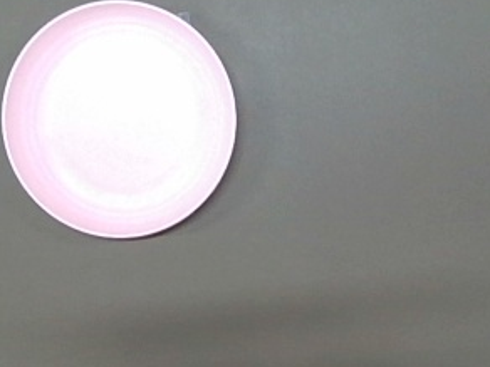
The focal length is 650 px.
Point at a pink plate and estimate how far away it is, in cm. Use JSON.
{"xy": [119, 116], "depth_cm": 56.1}
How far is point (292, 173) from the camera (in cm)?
56.7
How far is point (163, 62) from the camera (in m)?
0.553
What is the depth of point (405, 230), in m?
0.569
